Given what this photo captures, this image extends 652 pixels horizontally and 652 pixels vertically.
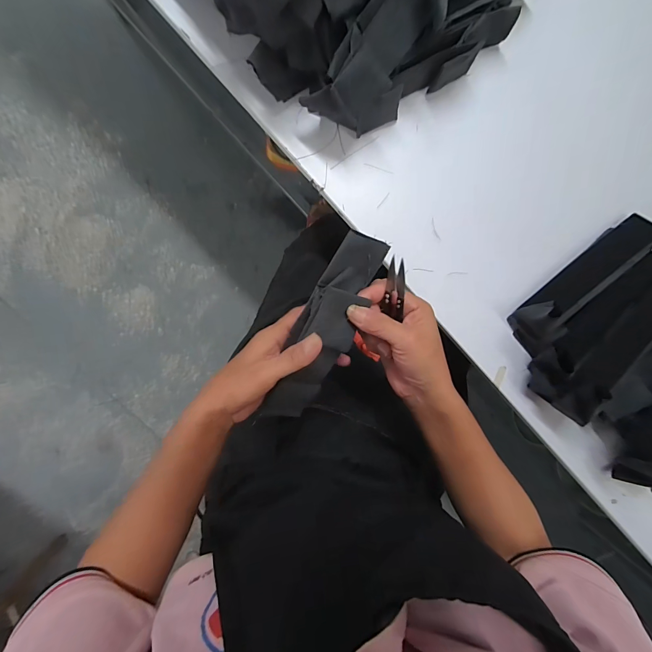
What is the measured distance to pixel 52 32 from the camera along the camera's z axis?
3.427ft

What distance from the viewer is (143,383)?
118.5 centimetres

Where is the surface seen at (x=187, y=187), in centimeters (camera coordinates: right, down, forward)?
(-47.1, -47.3, 112.8)

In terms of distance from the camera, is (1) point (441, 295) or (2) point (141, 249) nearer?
(1) point (441, 295)

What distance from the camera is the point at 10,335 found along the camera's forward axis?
1166mm

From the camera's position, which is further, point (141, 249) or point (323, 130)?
point (141, 249)

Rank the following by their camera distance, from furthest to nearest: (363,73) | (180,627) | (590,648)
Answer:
1. (363,73)
2. (590,648)
3. (180,627)

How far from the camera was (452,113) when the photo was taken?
38.7 centimetres

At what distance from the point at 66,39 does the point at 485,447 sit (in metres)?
1.589

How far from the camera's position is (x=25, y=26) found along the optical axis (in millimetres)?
1045

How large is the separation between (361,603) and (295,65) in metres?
0.433

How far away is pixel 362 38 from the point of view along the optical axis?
29.6cm

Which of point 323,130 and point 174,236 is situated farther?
point 174,236

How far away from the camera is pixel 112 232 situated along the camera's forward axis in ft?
3.660

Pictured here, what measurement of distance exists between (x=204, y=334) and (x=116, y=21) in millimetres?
1018

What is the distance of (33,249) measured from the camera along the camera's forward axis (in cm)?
112.6

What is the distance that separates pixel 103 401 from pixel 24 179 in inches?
31.06

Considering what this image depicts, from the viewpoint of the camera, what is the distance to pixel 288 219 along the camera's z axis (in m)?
1.133

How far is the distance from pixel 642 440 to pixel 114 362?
1.369 m

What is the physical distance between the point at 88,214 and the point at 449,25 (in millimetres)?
1208

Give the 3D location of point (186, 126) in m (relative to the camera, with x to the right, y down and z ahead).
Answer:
(-0.467, -0.667, 1.106)

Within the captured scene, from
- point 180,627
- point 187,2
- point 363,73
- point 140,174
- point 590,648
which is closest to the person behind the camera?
point 180,627

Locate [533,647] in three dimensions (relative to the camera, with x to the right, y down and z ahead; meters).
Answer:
(0.118, 0.183, 0.188)
